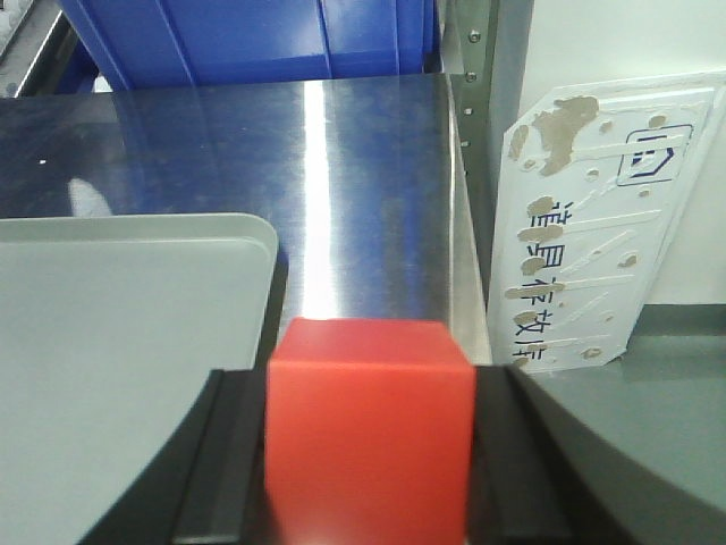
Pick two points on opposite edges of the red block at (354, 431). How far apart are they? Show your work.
Real size ≈ 3.3 cm
Edges: (265, 431), (473, 433)
Size in pixels = sqrt((473 - 265)^2 + (433 - 431)^2) = 208 px
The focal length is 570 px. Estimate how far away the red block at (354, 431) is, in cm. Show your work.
Depth = focal length * real size / size in pixels = 570 * 3.3 / 208 = 9.0 cm
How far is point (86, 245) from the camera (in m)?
0.395
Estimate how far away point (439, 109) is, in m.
0.476
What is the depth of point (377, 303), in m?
0.343
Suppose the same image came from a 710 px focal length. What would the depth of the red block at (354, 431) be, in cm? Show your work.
Depth = focal length * real size / size in pixels = 710 * 3.3 / 208 = 11.3 cm
